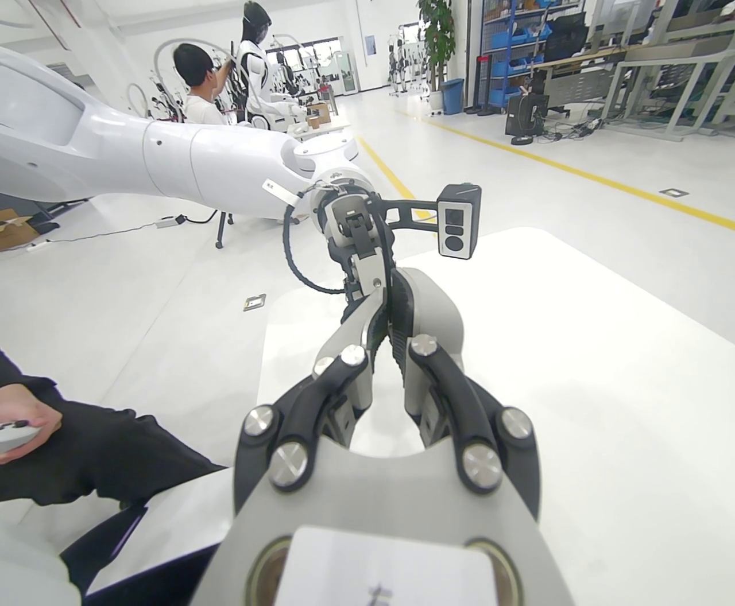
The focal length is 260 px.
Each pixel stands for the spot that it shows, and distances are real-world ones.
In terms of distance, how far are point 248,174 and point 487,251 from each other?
443 mm

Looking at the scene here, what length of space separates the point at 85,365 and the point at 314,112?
8.065 ft

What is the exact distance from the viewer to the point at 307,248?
2006 millimetres

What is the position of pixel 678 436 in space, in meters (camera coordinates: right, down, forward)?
(0.286, 0.152, 0.252)

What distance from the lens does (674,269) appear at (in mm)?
1298

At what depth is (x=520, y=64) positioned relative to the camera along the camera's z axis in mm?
3860

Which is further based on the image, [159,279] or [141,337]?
[159,279]

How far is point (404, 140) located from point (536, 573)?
4568 mm

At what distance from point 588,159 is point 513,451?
10.802 ft

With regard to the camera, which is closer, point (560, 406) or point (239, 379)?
point (560, 406)

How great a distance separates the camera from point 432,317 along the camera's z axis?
4.01 inches

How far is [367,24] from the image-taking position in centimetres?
536.6

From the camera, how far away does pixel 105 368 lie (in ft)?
4.463

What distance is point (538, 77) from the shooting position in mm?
3117

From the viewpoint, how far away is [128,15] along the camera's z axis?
4134mm

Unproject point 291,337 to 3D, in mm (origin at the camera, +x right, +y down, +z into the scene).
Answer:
(-161, 89, 421)

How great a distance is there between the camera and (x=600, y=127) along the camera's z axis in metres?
3.072

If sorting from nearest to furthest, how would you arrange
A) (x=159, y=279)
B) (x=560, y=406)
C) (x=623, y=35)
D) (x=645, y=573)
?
(x=645, y=573) → (x=560, y=406) → (x=159, y=279) → (x=623, y=35)

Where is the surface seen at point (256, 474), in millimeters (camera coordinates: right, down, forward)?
(-32, 46, 61)

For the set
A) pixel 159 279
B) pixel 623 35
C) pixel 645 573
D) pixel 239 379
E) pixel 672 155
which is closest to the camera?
pixel 645 573

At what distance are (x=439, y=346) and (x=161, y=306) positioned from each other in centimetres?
225.2

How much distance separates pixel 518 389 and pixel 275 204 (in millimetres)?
356

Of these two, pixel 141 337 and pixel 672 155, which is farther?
pixel 672 155
